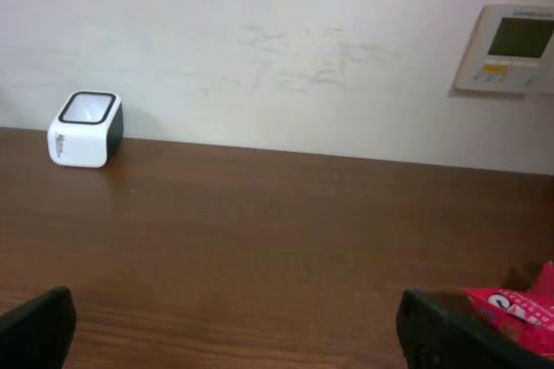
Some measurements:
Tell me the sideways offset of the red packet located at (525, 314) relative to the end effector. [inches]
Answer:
9.2 in right
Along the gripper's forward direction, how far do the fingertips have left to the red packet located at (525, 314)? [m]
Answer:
Around 0.127 m
